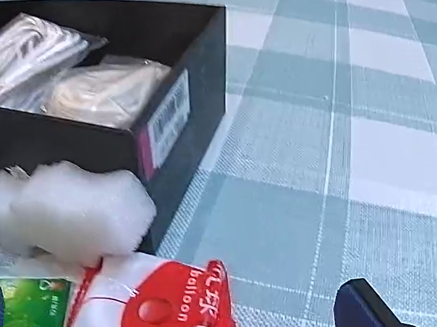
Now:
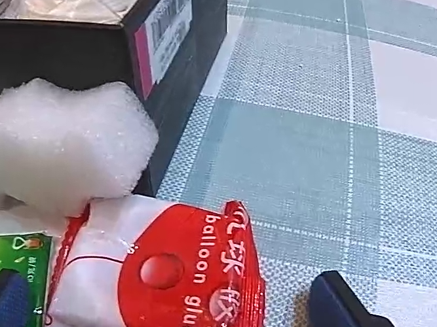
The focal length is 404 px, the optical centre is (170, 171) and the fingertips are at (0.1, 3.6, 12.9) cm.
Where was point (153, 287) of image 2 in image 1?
[148, 322]
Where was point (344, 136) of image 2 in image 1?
[318, 206]
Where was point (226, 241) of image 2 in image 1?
[204, 291]
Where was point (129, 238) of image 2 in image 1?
[132, 285]
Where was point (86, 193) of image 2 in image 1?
[100, 251]
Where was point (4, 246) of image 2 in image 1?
[32, 286]
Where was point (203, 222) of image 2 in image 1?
[188, 275]
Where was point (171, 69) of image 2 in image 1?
[171, 154]
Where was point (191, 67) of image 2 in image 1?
[190, 148]
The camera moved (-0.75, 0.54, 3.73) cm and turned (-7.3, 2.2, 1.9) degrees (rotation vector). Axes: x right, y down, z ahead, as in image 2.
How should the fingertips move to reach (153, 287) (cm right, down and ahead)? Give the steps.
Match in image 1: (148, 322)
Lens distortion: too large to triangulate
Depth ≈ 10.5 cm
Right of the camera = (x − centre x) × depth / focal length = (153 − 170) × 10.5 / 404 = -0.4 cm
Down from the camera = (y − centre y) × depth / focal length = (287 − 171) × 10.5 / 404 = 3.0 cm
Offset = (right, down, depth) − fingertips = (-0.4, 3.0, 10.5) − (0.1, 3.6, 12.9) = (-0.5, -0.6, -2.4) cm
If I closed now, would that point be between the fingertips? maybe
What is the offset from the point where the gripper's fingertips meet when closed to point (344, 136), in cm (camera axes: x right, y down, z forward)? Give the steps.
Match in image 1: (318, 206)
Lens distortion: too large to triangulate
Depth ≈ 16.3 cm
Right of the camera ≈ 7.6 cm
Down from the camera ≈ -1.5 cm
Offset = (right, down, depth) − fingertips = (7.6, -1.5, 16.3) − (0.1, 3.6, 12.9) = (7.5, -5.1, 3.4) cm
If I closed now, would that point be between the fingertips? no
